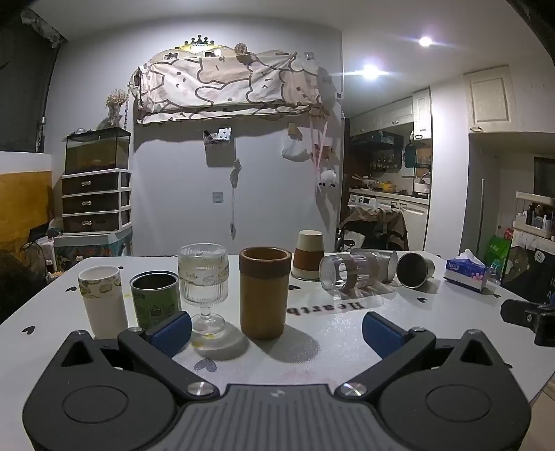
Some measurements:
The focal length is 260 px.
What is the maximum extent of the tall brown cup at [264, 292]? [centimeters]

13.8

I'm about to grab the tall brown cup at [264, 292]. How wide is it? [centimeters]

6.8

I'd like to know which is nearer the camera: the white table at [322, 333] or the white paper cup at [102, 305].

white paper cup

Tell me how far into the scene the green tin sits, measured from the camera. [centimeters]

31.6

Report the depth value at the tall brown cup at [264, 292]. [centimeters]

34.2

